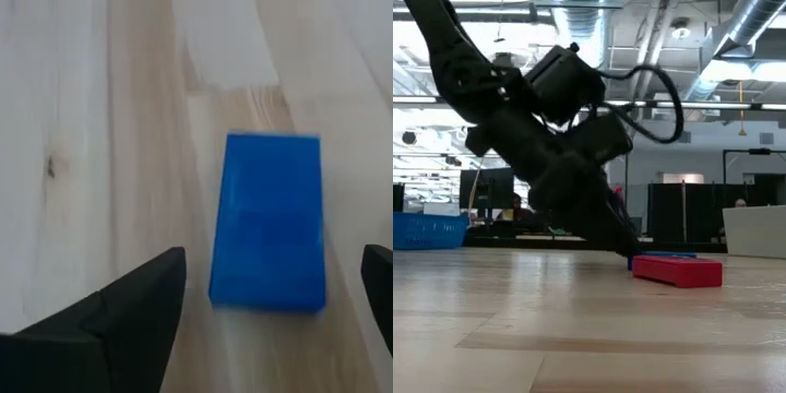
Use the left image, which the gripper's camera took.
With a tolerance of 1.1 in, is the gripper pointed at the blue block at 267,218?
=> Yep.
